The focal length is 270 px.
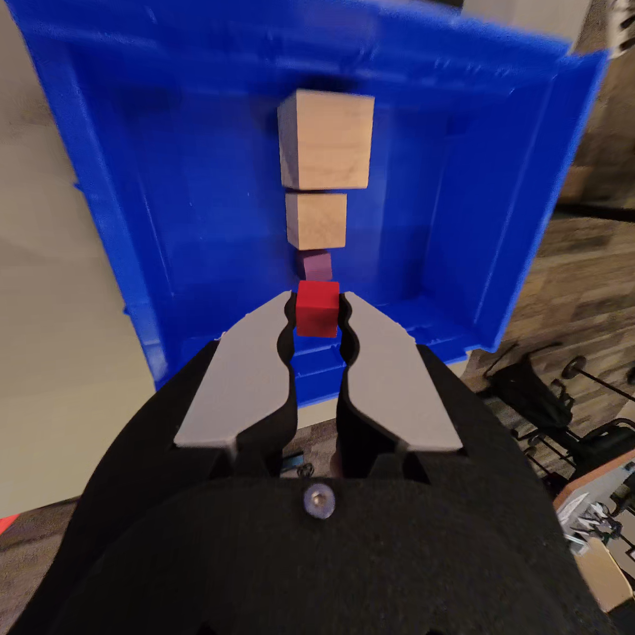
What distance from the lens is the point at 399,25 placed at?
0.12m

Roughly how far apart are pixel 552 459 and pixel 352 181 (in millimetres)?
4483

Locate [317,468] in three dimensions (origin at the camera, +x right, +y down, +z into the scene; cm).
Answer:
(0.1, 95.9, 169.3)

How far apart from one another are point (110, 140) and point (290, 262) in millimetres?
143

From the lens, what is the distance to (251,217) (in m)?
0.22

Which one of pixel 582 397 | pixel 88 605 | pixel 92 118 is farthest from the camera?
pixel 582 397

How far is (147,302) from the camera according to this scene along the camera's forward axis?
6.91 inches

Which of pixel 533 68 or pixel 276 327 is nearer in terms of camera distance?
pixel 276 327

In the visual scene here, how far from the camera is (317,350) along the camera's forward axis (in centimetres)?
24.1

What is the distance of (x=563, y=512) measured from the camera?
1.47 m

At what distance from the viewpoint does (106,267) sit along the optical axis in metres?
0.20

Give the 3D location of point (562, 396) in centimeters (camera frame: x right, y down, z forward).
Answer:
(214.7, 68.8, 233.2)

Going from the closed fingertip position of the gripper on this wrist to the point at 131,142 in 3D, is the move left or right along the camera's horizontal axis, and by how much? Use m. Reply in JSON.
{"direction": "left", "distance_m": 0.121}

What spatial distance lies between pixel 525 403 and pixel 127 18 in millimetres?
2303

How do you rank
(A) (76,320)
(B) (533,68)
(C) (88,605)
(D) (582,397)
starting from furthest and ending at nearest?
(D) (582,397)
(A) (76,320)
(B) (533,68)
(C) (88,605)

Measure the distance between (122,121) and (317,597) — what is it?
23.8 cm

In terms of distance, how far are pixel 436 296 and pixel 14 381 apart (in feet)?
1.29

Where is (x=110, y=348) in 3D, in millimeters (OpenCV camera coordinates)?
(-177, 26, 228)

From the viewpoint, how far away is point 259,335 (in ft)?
0.32

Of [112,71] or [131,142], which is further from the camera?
[131,142]

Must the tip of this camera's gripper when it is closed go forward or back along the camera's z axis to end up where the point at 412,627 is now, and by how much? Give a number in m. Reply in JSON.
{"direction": "back", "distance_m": 0.106}

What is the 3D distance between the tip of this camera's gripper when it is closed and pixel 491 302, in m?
0.19

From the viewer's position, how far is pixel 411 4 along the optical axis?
0.11 m

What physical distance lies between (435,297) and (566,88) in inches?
7.17

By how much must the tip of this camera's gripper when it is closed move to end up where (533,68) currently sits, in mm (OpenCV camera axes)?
(129, -139, 17)

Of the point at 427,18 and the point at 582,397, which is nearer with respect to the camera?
the point at 427,18

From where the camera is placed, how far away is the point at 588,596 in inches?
1.67
